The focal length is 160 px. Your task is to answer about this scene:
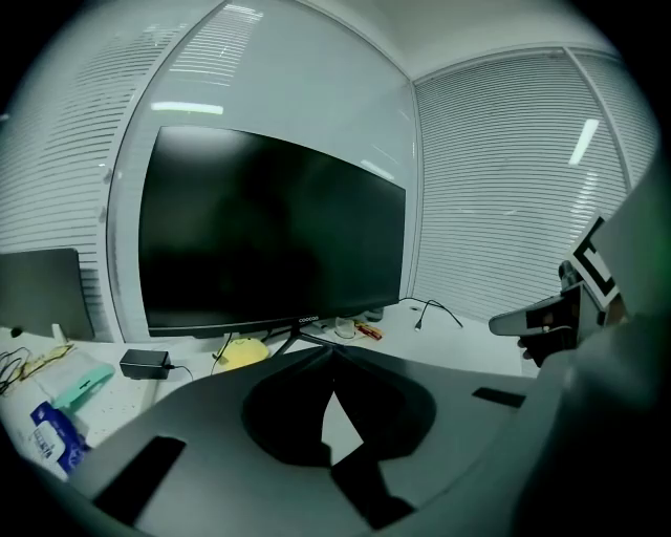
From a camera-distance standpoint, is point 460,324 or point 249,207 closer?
point 249,207

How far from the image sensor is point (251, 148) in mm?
215

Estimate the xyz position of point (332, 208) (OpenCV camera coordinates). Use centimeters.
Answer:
(0.0, -12.7, 31.4)

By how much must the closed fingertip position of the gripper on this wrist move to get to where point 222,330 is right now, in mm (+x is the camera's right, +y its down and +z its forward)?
(-198, 53, 121)

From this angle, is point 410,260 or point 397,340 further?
point 410,260

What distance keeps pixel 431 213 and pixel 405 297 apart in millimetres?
525

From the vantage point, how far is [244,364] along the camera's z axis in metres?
0.243

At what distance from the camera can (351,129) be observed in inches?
19.83

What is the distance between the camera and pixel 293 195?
0.878 ft

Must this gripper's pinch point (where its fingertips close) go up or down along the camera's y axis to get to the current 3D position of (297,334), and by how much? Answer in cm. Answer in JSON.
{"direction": "down", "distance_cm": 11.6}

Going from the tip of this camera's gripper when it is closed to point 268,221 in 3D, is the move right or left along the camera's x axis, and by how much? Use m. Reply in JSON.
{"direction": "left", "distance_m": 0.117}

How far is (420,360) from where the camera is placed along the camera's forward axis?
343 millimetres

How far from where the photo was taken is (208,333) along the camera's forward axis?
218 mm

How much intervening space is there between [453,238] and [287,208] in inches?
33.31

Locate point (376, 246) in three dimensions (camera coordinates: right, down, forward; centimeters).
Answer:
(11.3, -5.8, 39.3)

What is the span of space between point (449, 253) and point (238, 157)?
94.9 centimetres

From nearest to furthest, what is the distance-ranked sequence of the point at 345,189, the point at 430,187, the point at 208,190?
1. the point at 208,190
2. the point at 345,189
3. the point at 430,187

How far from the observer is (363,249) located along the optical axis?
370 millimetres

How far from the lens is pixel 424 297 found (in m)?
0.863

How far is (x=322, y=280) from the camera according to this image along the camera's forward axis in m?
0.322

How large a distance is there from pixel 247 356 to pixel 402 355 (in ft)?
1.198

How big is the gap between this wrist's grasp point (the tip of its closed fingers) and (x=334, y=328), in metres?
0.353

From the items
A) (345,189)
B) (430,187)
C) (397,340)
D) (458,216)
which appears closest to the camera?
(345,189)

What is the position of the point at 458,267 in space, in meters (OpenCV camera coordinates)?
(0.653, -0.008, 0.694)

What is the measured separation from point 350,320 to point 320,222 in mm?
319

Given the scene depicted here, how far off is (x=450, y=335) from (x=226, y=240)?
691 mm
